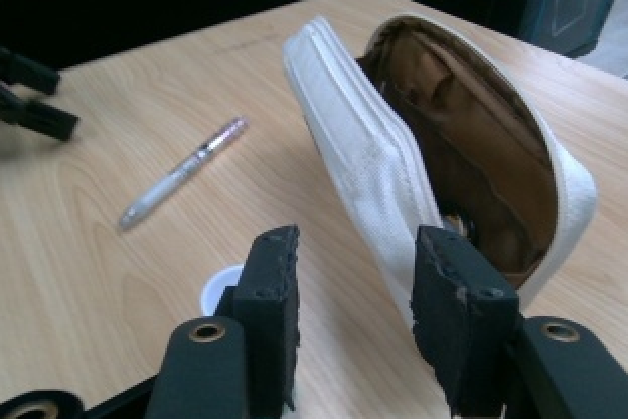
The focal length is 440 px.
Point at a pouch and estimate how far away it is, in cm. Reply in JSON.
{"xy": [445, 156], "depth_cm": 25.5}
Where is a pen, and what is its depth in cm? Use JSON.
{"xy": [232, 129], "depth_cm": 36.1}
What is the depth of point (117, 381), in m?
0.219
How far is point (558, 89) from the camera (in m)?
0.406
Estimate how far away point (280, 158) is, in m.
0.346
